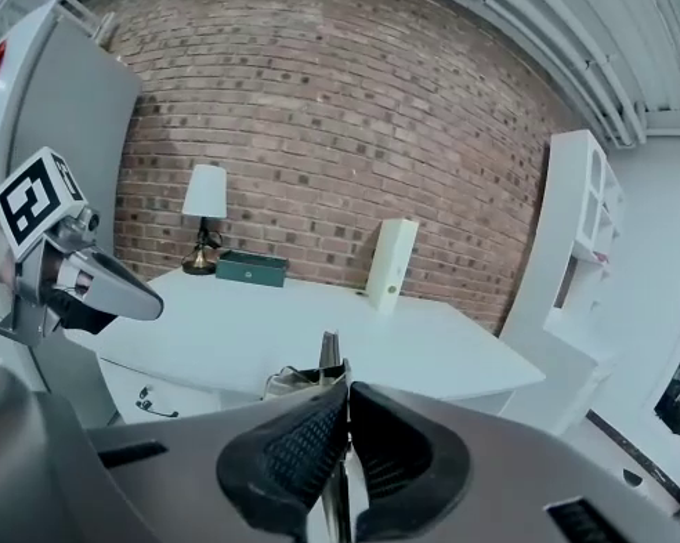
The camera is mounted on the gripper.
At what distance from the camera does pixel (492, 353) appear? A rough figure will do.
0.53 metres.

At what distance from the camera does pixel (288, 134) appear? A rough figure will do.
0.73 metres.

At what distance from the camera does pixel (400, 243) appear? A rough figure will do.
0.65 metres.

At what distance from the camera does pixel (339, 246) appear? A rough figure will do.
0.87 metres.

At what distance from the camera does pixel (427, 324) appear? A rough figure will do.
0.68 metres.

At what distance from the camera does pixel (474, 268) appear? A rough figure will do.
1.00 metres.

